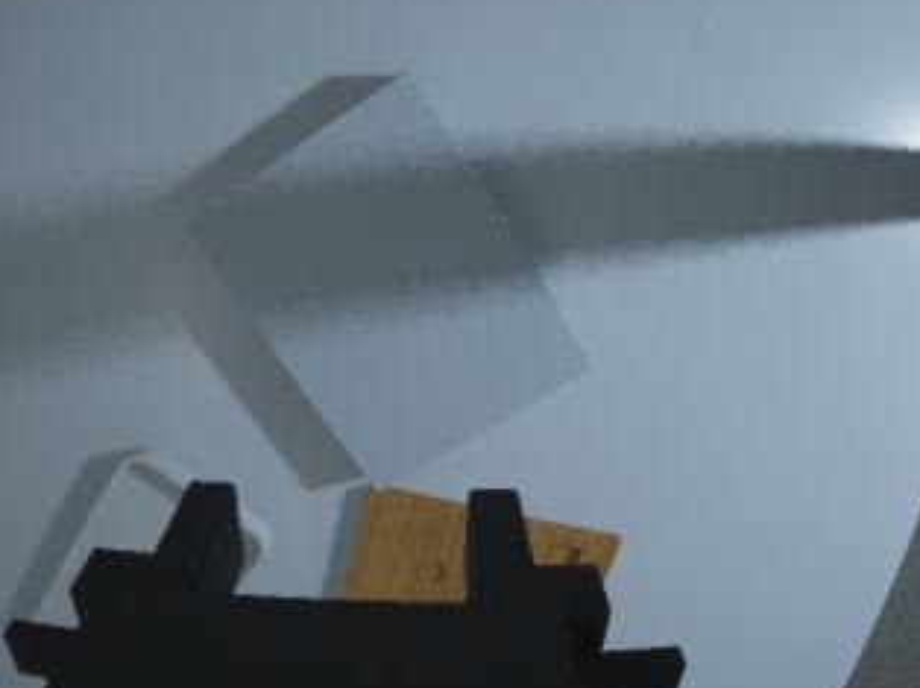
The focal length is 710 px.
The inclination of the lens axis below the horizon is 74 degrees.
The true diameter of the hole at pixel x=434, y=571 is 1.9 centimetres.
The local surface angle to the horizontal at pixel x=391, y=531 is 0 degrees.
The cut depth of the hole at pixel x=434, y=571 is 0.4 centimetres.
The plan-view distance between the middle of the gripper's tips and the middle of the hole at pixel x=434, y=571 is 20.6 centimetres.
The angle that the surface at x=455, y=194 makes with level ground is 0 degrees.
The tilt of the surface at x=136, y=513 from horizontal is 0 degrees.
